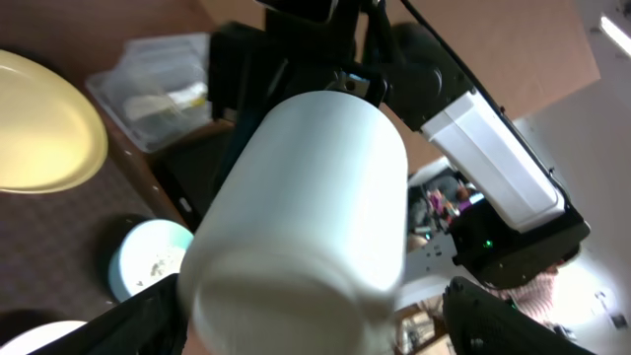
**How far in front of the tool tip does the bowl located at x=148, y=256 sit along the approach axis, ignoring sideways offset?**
About 0.252 m.

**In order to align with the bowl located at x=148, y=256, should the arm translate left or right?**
Left.

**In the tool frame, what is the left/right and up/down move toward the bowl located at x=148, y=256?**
Left: 0.218 m, down: 0.199 m.

